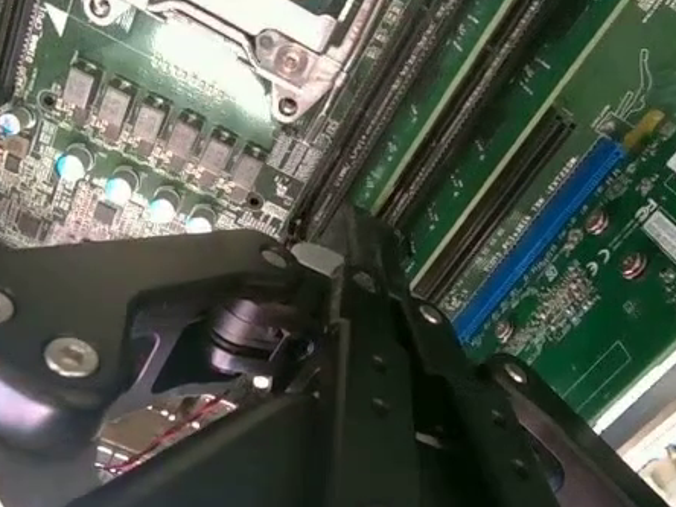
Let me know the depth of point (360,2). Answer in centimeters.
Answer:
15.7 centimeters
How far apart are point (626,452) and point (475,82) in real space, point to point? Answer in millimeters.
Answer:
146 millimeters
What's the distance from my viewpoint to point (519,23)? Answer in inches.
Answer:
6.3 inches
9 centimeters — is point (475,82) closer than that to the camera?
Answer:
No
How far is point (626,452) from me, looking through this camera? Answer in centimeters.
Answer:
21.9 centimeters
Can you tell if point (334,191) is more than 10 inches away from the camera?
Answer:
No
